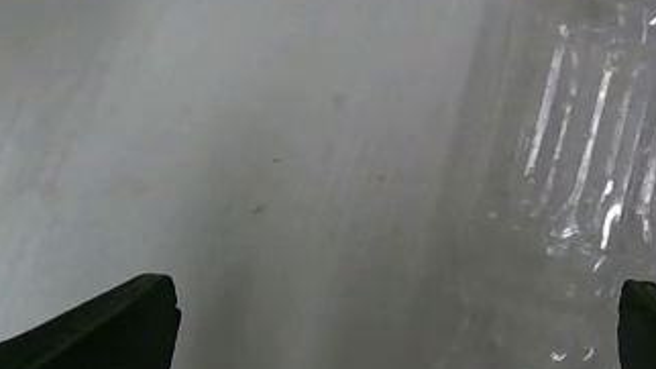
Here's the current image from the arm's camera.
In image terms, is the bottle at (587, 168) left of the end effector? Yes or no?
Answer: No.
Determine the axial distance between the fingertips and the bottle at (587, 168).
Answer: Approx. 0.082 meters.
